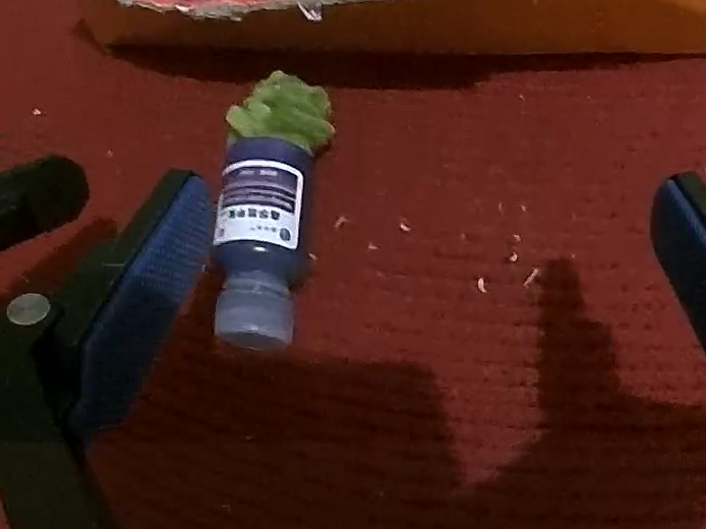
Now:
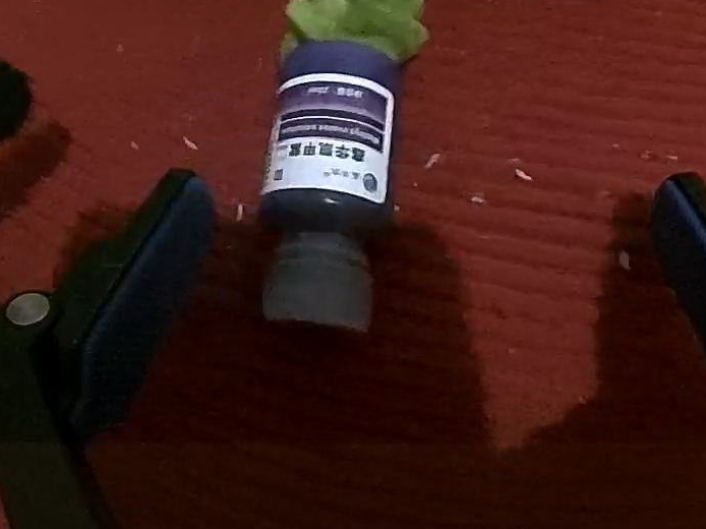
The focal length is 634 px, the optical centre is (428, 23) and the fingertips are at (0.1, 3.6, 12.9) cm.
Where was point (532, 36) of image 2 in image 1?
[417, 123]
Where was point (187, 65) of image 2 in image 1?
[159, 163]
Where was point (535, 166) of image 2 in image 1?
[416, 222]
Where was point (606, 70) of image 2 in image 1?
[477, 145]
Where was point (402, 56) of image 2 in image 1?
[313, 146]
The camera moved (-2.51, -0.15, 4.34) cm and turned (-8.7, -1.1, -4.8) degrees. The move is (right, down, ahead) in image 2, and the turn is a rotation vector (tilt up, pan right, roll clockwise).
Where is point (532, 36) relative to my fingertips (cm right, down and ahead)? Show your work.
In image 1: (417, 123)
Lens distortion: small
With the camera's turn undone = (417, 123) rotated by (8.7, 1.1, 4.8) degrees = (425, 25)
Parallax in x = 425 - 532 = -107 px
Pixels from centre = 425 - 428 = -3 px
Depth = (focal length × move right - pixels from centre × move ahead) / parallax = (634 × (-2.51) - (-3) × 4.34) / (-107) = (-1591.34 - (-13.02)) / (-107) = -1578.32 / (-107) = 14.8 cm
Right of the camera = (x - centre x) × depth / focal length = (532 - 428) × 14.8 / 634 = 2.4 cm
Down from the camera = (y - centre y) × depth / focal length = (36 - 23) × 14.8 / 634 = 0.3 cm
Offset = (right, down, depth) - fingertips = (2.4, 0.3, 14.8) - (0.1, 3.6, 12.9) = (2.3, -3.3, 1.9) cm
Between the fingers? no
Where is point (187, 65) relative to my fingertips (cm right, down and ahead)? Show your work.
In image 1: (159, 163)
Lens distortion: too large to triangulate
Depth by eye ≈ 15.5 cm
Right of the camera ≈ -6.2 cm
Down from the camera ≈ 1.1 cm
Offset = (right, down, depth) - fingertips = (-6.2, 1.1, 15.5) - (0.1, 3.6, 12.9) = (-6.3, -2.5, 2.6) cm
Between the fingers? no
